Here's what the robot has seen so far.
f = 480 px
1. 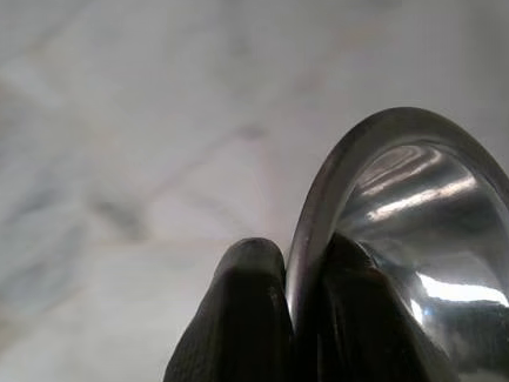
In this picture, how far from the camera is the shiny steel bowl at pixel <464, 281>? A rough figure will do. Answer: 15cm.
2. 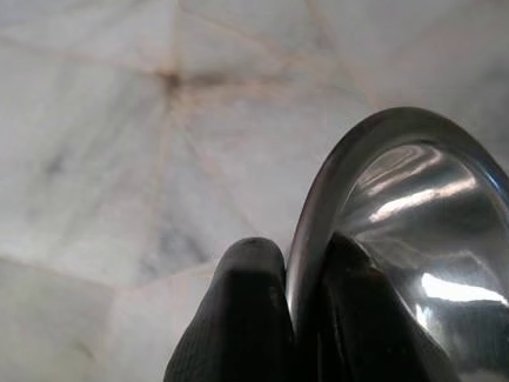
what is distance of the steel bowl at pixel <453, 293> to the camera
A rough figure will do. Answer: Maybe 15cm.
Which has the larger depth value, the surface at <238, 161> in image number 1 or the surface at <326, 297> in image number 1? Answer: Looks like the surface at <238, 161> in image number 1.
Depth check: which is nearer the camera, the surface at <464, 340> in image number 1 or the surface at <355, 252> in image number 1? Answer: The surface at <355, 252> in image number 1 is closest.
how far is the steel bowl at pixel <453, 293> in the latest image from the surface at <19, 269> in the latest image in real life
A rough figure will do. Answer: Just about 73cm.
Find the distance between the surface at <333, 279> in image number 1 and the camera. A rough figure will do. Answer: 7cm from the camera.
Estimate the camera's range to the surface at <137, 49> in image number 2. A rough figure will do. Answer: 74cm, roughly.
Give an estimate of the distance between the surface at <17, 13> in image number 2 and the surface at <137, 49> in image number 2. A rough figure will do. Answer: They're about 24cm apart.
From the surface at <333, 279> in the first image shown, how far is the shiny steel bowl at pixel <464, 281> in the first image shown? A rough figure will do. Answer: Somewhere around 9cm.
